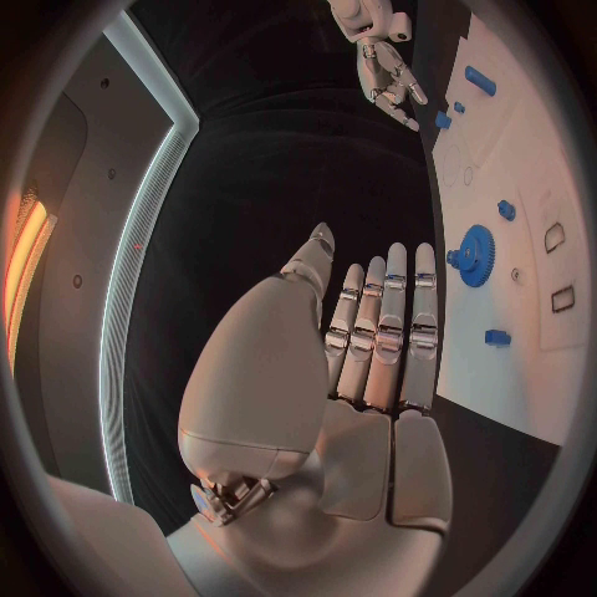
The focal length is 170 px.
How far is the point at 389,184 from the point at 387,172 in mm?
57

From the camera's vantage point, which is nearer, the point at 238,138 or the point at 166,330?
the point at 166,330

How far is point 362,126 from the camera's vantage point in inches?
26.16

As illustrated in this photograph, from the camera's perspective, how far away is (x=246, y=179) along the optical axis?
770 millimetres

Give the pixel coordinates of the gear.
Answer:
(473, 251)

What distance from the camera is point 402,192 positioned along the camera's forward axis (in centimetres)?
55.1

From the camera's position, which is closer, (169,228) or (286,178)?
(286,178)

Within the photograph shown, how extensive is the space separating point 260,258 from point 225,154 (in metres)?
0.735

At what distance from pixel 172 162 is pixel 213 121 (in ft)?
1.572

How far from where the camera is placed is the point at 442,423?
0.171 meters

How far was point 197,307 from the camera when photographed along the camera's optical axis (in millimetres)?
698

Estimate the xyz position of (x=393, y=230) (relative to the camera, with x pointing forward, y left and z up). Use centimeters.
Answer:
(53.6, -32.3, 19.4)

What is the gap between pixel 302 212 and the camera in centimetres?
64.4

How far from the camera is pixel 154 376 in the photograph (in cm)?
71.1

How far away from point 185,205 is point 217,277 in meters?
0.580

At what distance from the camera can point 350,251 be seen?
0.565m

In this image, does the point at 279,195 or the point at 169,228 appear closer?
the point at 279,195

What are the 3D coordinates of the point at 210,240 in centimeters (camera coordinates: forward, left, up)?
(74.9, 44.8, 22.9)
